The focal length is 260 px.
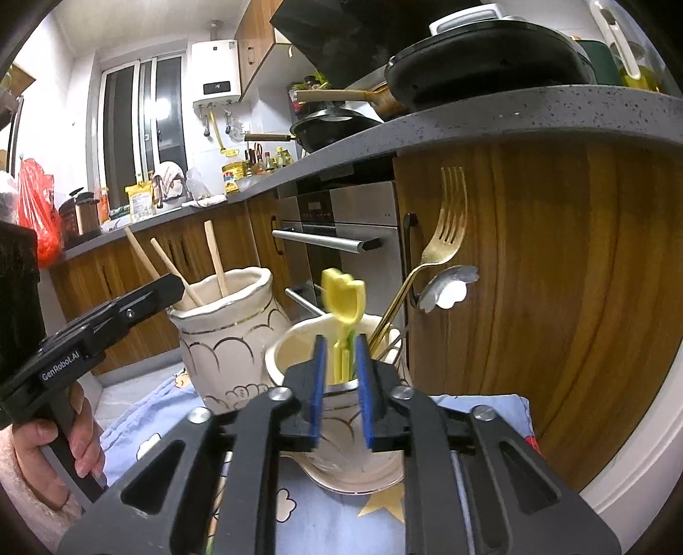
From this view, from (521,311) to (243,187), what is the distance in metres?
1.475

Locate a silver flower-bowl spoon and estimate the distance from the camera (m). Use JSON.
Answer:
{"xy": [448, 290], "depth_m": 0.100}

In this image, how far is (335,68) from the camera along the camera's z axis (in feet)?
3.174

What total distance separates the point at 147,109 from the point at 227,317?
223.8 cm

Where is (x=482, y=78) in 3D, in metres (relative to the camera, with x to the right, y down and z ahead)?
(0.149, -0.207, 0.180)

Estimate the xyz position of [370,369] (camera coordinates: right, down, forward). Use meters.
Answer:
(0.012, 0.034, 0.096)

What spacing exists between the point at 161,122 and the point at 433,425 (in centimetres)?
227.5

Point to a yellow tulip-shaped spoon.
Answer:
[343, 294]

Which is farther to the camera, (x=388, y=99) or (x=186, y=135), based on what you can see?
(x=186, y=135)

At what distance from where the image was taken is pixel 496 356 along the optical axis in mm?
309

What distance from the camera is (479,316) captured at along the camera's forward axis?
323mm

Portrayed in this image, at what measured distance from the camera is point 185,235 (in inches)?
44.57

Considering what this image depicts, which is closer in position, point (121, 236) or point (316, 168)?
point (316, 168)

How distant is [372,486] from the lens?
137 mm

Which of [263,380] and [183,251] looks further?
[183,251]

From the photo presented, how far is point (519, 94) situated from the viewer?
0.156 metres

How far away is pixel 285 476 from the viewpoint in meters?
0.172

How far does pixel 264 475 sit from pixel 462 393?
0.434m

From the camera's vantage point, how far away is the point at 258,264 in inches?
53.86
